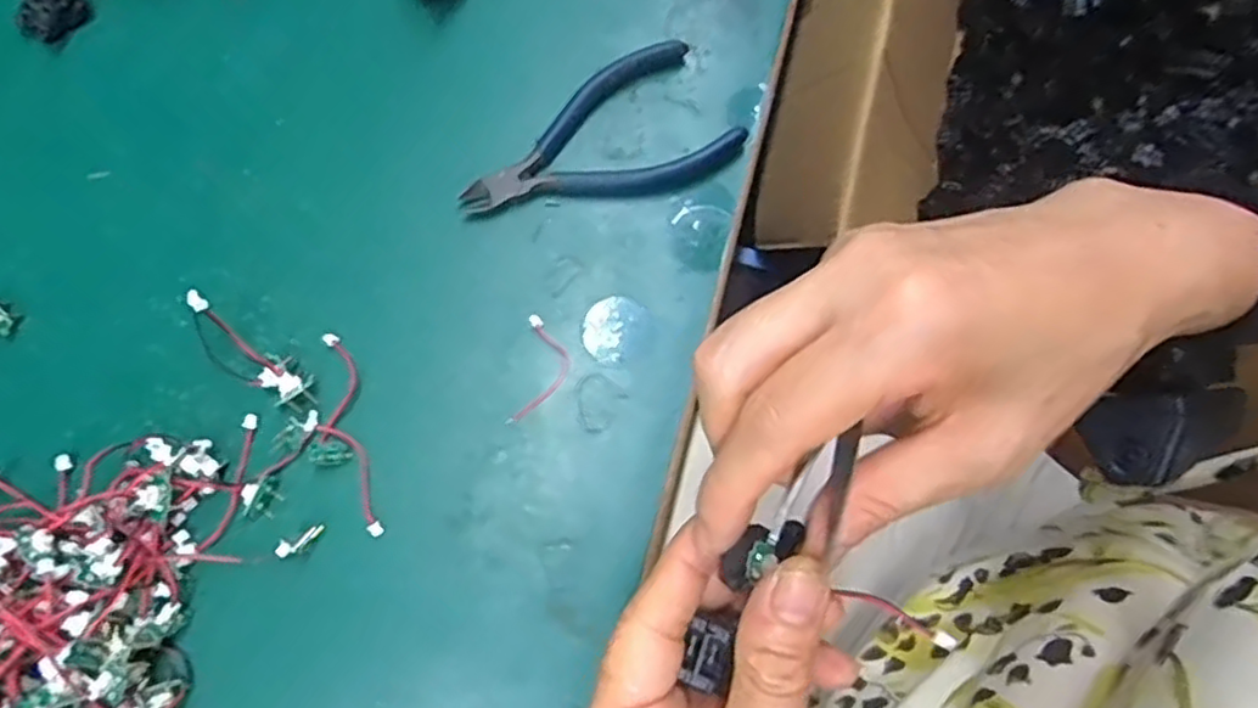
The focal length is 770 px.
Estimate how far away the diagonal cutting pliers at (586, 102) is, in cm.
32.7
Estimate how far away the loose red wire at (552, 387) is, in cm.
30.1
